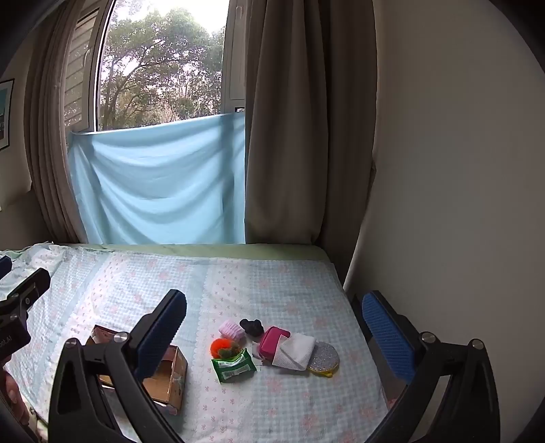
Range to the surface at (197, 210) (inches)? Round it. 43in.
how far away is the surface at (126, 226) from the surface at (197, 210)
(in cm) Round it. 51cm.
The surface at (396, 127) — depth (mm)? 573mm.
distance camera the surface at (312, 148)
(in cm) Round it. 75cm.
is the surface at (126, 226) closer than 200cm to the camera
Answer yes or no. Yes.
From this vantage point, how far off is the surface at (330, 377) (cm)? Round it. 45cm.
